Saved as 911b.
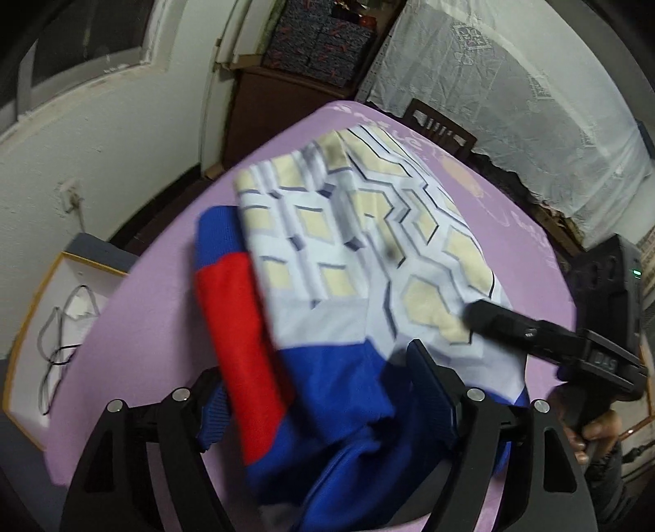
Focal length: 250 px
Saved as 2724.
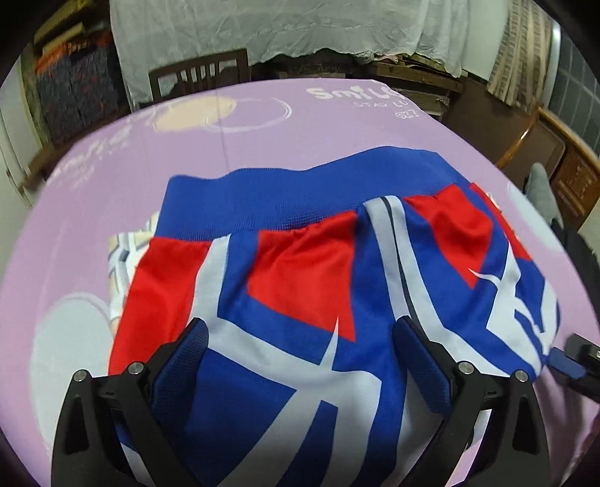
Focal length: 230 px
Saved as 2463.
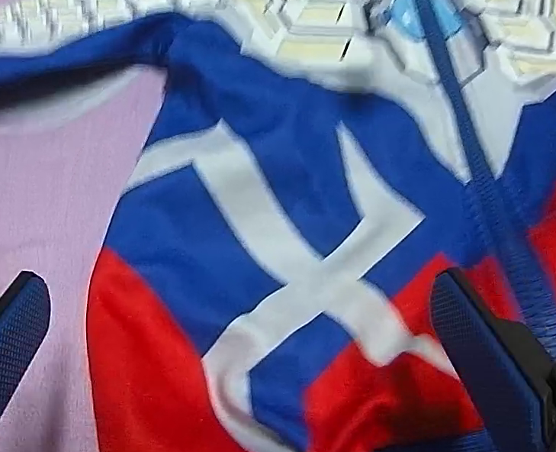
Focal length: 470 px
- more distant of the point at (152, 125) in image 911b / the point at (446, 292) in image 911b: The point at (152, 125) in image 911b.
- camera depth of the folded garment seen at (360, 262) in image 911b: 127 mm.
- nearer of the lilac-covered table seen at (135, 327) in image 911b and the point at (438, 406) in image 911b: The point at (438, 406) in image 911b.
